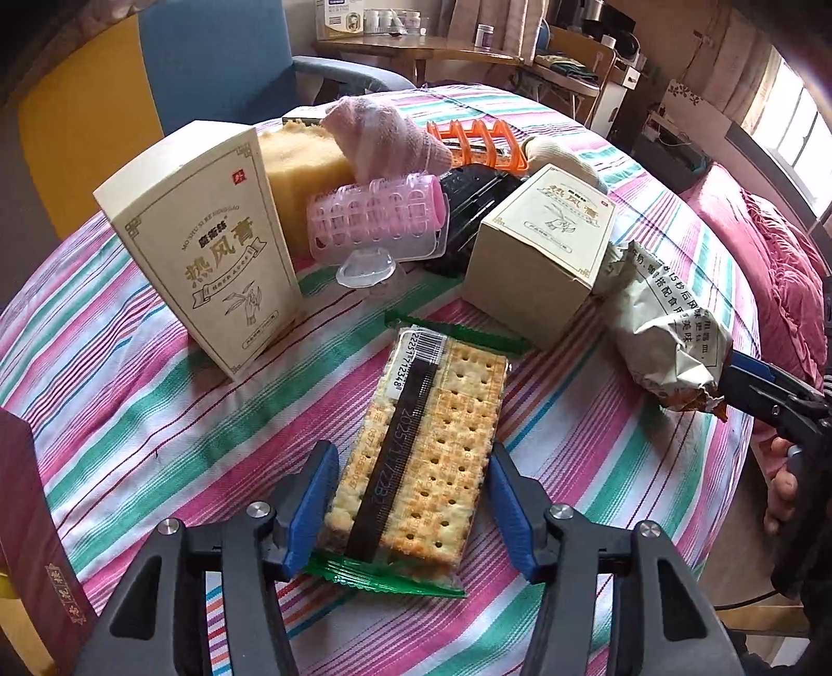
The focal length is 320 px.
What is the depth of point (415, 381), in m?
0.12
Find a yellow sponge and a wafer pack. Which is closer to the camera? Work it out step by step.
Yellow sponge: pixel (304, 160), depth ~ 13.4 cm
Wafer pack: pixel (397, 524), depth ~ 9.4 cm
Comparison: 9.4 < 13.4
Closer: wafer pack
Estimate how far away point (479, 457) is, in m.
0.10
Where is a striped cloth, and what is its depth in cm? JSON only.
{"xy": [143, 432], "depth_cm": 11.2}
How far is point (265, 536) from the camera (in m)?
0.07
